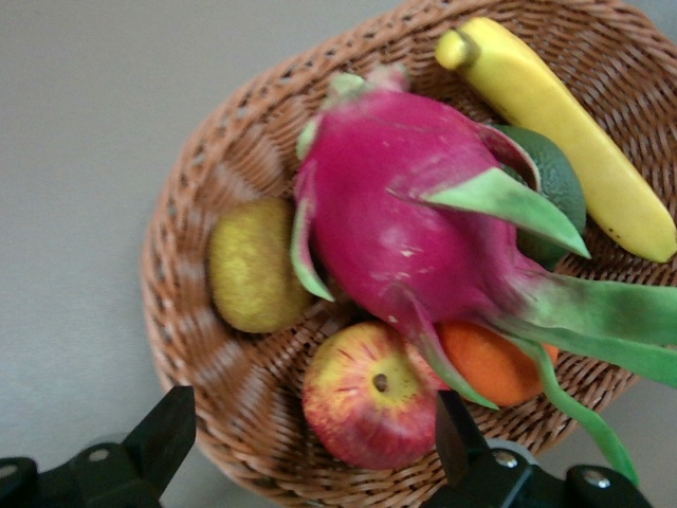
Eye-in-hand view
Operator: To start with the rightmost of the two items in the image, which should the arm pick up, the apple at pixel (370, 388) or the banana?
Robot: The banana.
Operator: Were the apple and the banana swapped, would the camera then see the apple to the right or left of the banana?
Robot: Right.
Operator: If the image is read out row by row starting from the top, is the apple reached after the banana?
Robot: Yes.
Operator: If a waterline drawn on the image rose steadily from its bottom edge, which of the apple or the banana would it reach first?
Robot: The apple.
